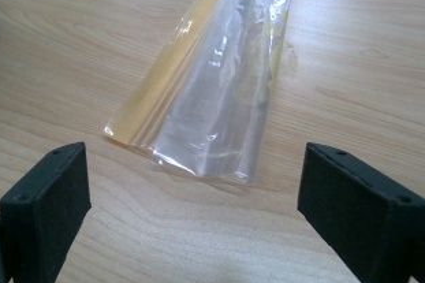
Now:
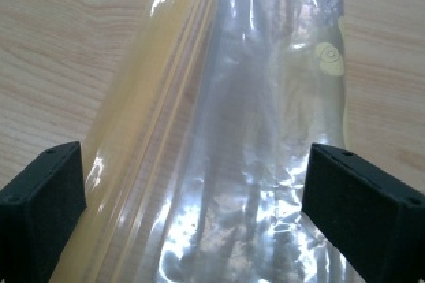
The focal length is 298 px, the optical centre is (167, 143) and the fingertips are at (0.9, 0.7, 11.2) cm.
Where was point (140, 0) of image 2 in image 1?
[179, 15]
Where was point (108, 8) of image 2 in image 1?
[162, 18]
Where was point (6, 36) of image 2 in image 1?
[110, 29]
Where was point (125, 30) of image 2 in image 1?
[171, 28]
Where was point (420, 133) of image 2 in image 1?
[331, 80]
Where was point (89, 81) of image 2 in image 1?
[151, 49]
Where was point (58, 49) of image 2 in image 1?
[136, 35]
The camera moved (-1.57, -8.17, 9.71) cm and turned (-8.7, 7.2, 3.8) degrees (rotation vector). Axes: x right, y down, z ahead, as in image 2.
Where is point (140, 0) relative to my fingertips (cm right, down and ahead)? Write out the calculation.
Match in image 1: (179, 15)
Lens distortion: small
With the camera's turn undone = (179, 15) rotated by (8.7, -7.2, -3.8) degrees = (130, -43)
Disparity in y = -43 - 0 = -43 px
Pixels from centre = -43 - 143 = -186 px
Depth = (focal length * move down - pixels from centre * move ahead) / disparity = (298 * (-8.17) - (-186) * 9.71) / (-43) = (-2434.66 - (-1806.06)) / (-43) = -628.6 / (-43) = 14.6 cm
Right of the camera = (x - centre x) * depth / focal length = (140 - 167) * 14.6 / 298 = -1.3 cm
Down from the camera = (y - centre y) * depth / focal length = (0 - 143) * 14.6 / 298 = -7.0 cm
Offset = (right, down, depth) - fingertips = (-1.3, -7.0, 14.6) - (0.9, 0.7, 11.2) = (-2.2, -7.7, 3.4) cm
Between the fingers? no
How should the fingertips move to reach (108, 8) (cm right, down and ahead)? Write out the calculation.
Match in image 1: (162, 18)
Lens distortion: small
With the camera's turn undone = (162, 18) rotated by (8.7, -7.2, -3.8) degrees = (112, -39)
Disparity in y = -39 - 8 = -47 px
Pixels from centre = -39 - 143 = -182 px
Depth = (focal length * move down - pixels from centre * move ahead) / disparity = (298 * (-8.17) - (-182) * 9.71) / (-47) = (-2434.66 - (-1767.22)) / (-47) = -667.44 / (-47) = 14.2 cm
Right of the camera = (x - centre x) * depth / focal length = (108 - 167) * 14.2 / 298 = -2.8 cm
Down from the camera = (y - centre y) * depth / focal length = (8 - 143) * 14.2 / 298 = -6.4 cm
Offset = (right, down, depth) - fingertips = (-2.8, -6.4, 14.2) - (0.9, 0.7, 11.2) = (-3.7, -7.1, 3.0) cm
Between the fingers? no
